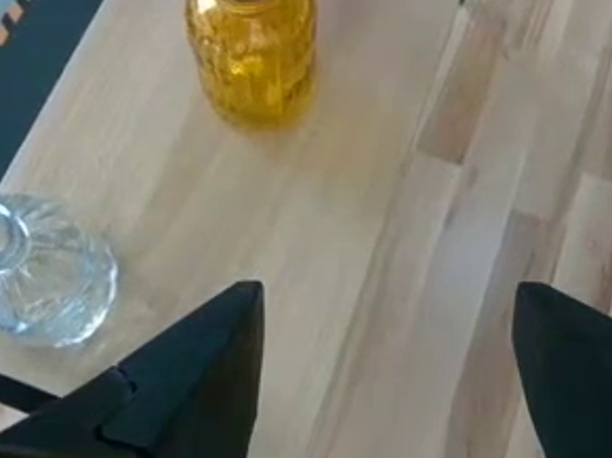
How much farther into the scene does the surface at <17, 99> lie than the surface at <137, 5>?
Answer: approx. 41.6 inches
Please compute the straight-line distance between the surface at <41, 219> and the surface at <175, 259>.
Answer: approx. 2.8 inches
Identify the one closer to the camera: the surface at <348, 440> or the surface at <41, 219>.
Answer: the surface at <41, 219>
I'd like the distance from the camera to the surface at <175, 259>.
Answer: approx. 13.7 inches
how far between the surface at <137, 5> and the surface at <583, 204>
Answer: approx. 13.7 inches
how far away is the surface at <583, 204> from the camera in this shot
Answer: approx. 20.0 inches
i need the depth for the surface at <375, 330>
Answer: approx. 19.0 inches
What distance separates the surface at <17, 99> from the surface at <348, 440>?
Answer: approx. 49.1 inches
